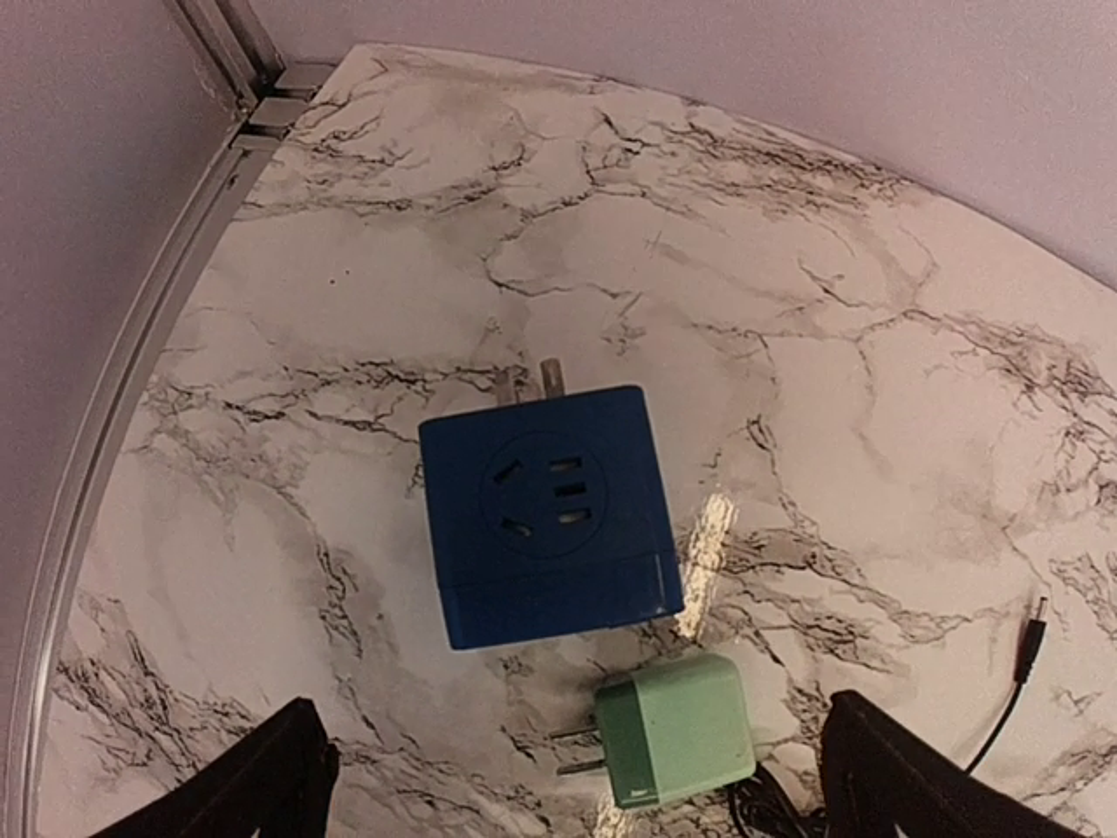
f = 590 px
The blue cube socket appears at a camera distance of 0.139 m.
A grasp on the blue cube socket requires a jaw opening of about 0.058 m.
In camera coordinates, the green adapter has a depth of 0.157 m.
The vector from the green adapter @ (672, 723) to the blue cube socket @ (552, 542) has a length of 0.071 m.
